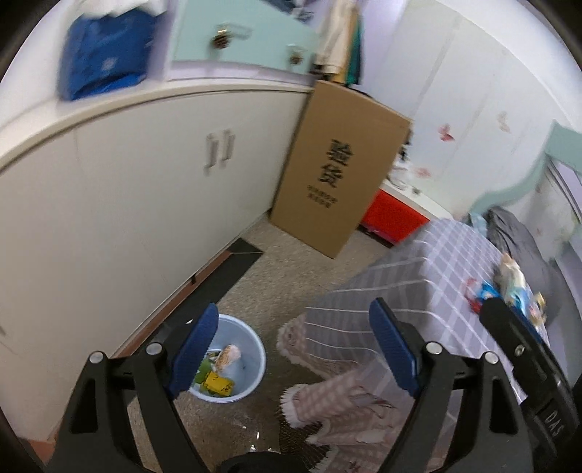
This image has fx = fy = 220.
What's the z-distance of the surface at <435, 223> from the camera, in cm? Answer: 35.3 cm
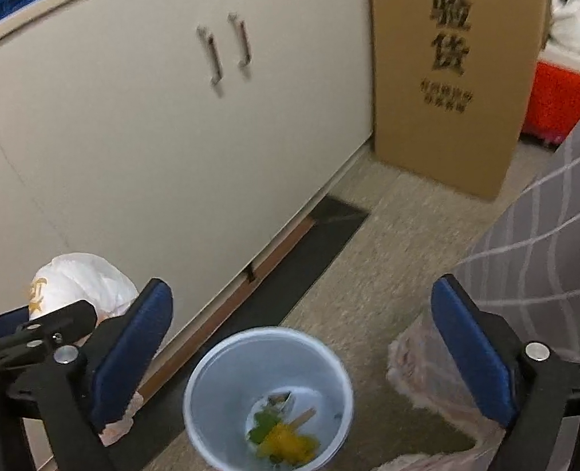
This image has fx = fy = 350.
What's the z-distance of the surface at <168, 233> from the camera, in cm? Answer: 61.5 cm
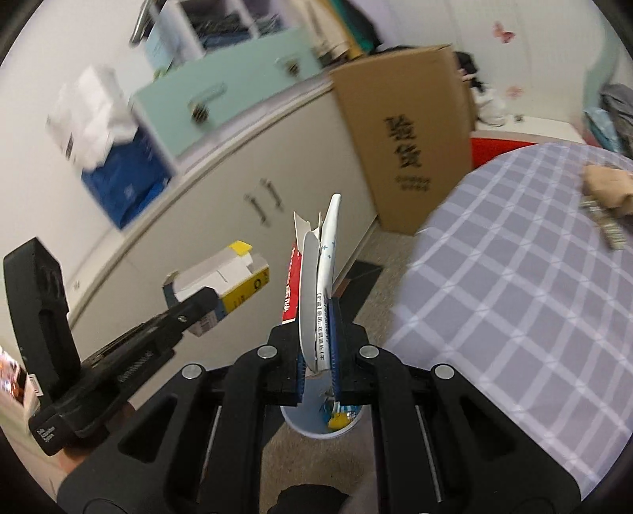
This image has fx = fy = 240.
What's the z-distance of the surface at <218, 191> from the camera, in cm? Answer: 57.8 cm
